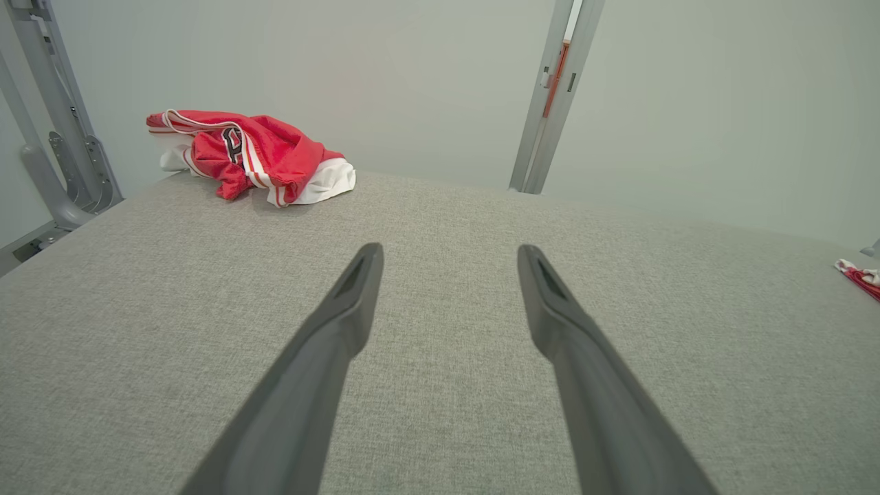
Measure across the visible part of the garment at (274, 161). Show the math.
Real span ≈ 22.6 cm
Endpoints: (164, 145), (354, 173)
Apparent span = √((354 - 164)² + (173 - 145)²) = 192 px
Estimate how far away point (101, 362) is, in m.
0.188
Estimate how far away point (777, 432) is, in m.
0.200
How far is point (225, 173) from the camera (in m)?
0.338
